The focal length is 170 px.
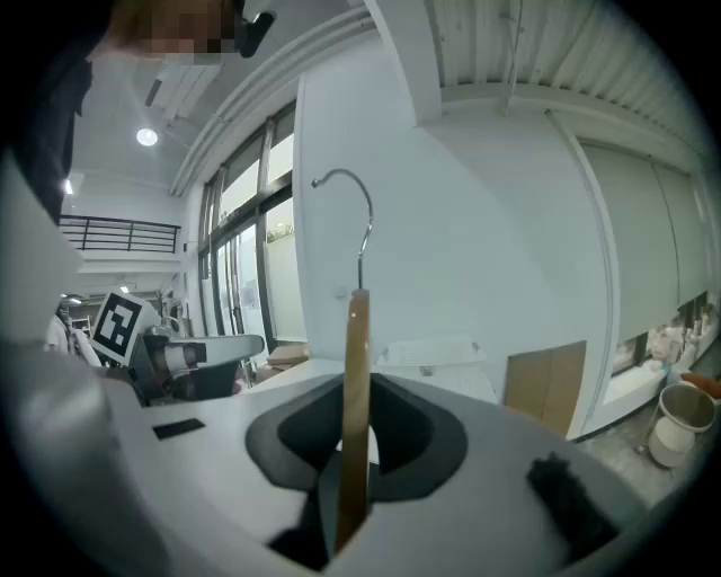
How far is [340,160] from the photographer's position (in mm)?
1188

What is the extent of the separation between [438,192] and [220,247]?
11.646 feet

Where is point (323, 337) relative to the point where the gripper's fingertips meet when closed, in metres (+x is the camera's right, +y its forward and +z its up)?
(-0.301, 1.197, -0.322)

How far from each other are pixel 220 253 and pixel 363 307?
3.675 metres

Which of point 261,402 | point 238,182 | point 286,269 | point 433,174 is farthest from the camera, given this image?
point 238,182

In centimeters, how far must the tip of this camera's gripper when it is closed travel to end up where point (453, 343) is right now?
72.5

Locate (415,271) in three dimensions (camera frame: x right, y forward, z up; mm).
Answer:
(323, 1021, 119)

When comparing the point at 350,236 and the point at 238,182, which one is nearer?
the point at 350,236

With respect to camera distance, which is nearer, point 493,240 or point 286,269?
point 493,240

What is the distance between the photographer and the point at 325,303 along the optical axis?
1.285 metres

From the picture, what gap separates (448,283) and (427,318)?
0.814 ft

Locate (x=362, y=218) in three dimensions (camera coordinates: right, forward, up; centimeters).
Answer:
(-0.4, 113.9, 50.6)

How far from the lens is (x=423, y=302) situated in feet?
3.318

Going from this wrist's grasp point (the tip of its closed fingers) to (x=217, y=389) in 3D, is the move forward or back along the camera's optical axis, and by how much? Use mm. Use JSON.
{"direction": "forward", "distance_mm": 50}

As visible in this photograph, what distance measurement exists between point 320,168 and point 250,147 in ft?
9.110

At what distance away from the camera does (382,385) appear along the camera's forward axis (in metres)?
0.087

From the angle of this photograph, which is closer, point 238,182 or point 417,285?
point 417,285

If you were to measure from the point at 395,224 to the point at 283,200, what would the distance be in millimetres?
1675

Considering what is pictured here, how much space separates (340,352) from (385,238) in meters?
0.889

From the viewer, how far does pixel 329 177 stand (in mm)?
1229

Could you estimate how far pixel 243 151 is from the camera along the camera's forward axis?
97.79 inches

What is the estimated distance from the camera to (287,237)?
6.250 feet

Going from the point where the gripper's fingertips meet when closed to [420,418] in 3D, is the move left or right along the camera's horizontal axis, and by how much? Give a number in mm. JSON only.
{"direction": "right", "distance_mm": 32}

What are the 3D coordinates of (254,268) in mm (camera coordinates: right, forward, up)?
(-1509, 2122, 299)

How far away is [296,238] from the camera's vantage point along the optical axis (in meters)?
1.368

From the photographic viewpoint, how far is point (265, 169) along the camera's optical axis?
2067 millimetres

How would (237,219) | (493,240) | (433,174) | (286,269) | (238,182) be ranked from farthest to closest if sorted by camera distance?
(238,182), (237,219), (286,269), (433,174), (493,240)
